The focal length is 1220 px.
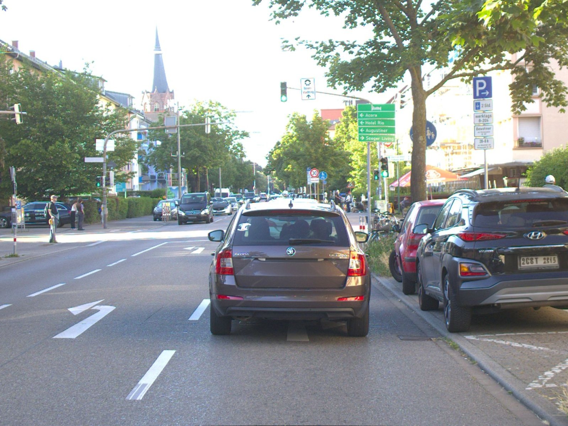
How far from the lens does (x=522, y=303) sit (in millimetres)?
12866

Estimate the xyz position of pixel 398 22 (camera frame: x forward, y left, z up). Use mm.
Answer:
(23259, -2196, 3625)

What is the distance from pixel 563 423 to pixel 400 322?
268 inches

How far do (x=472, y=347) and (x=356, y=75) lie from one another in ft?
47.0

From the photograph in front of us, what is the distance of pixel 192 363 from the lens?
10994mm

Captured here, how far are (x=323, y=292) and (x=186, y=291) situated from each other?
747 cm

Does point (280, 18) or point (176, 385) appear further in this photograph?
point (280, 18)

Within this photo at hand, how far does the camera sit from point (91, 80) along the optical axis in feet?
246

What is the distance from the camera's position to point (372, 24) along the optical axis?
26.1m

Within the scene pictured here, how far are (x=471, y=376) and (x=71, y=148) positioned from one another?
63114 millimetres

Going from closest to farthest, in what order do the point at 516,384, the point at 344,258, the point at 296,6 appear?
the point at 516,384, the point at 344,258, the point at 296,6

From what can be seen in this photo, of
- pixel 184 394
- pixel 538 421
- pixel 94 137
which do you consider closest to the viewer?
pixel 538 421

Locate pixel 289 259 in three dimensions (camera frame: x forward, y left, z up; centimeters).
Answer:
(1200, -6, -45)

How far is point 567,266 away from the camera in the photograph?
12920 millimetres

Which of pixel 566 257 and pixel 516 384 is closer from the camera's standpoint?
pixel 516 384

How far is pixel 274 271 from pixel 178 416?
11.6 feet

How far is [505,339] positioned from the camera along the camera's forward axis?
1275 cm

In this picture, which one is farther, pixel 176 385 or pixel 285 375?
pixel 285 375

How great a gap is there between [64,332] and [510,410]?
6.09 metres

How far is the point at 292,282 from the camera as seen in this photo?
12076mm

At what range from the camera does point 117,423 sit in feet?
26.5

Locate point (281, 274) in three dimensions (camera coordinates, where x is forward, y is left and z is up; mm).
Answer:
(12066, 22, -611)

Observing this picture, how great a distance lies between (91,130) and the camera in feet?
239
